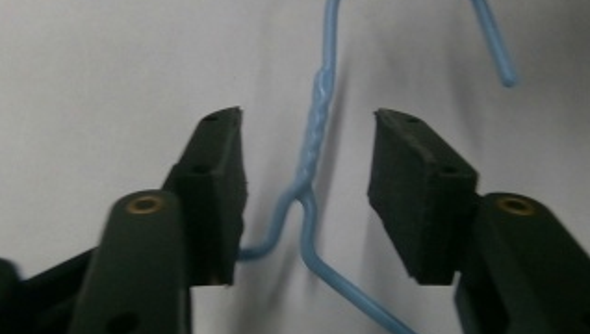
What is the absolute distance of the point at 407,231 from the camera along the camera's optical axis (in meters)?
0.091

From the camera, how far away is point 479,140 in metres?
0.153

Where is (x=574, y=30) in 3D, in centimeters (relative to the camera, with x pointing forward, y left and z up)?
(17.6, -12.0, 5.8)

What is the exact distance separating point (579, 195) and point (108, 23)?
19.0 centimetres

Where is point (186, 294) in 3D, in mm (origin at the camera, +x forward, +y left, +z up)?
(65, 18, -21)

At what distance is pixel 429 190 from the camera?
0.080m

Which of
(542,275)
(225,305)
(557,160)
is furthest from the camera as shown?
(557,160)

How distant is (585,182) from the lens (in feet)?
0.494

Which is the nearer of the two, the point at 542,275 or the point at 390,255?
the point at 542,275

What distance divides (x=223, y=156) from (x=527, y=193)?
117 mm

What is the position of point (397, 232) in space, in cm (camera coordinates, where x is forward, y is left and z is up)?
(9.6, -2.4, -1.6)

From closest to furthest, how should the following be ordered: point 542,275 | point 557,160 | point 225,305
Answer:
point 542,275 < point 225,305 < point 557,160

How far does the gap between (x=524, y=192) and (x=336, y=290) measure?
0.078 m

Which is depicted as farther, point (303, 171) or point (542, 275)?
point (303, 171)

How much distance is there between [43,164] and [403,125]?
119 millimetres

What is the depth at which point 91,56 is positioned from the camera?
15.2 cm

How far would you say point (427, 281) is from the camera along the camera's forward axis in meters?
0.088

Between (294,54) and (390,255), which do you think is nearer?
(390,255)

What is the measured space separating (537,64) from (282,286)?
137 mm

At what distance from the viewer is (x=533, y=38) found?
6.81 inches

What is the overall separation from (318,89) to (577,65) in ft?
0.361

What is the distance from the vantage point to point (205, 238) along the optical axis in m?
0.083

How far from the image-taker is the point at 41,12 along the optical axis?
0.516ft
